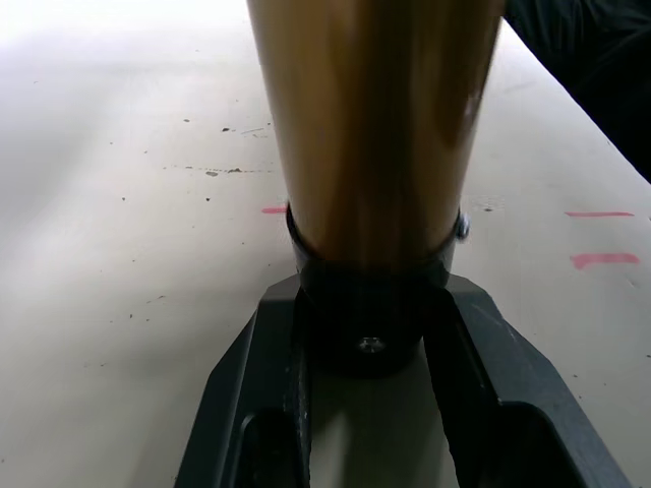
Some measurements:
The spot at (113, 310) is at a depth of 0.101 m.
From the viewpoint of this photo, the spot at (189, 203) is 0.130 m away.
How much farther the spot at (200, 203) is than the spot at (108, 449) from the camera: 0.052 m.
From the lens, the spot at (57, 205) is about 0.130 m away.
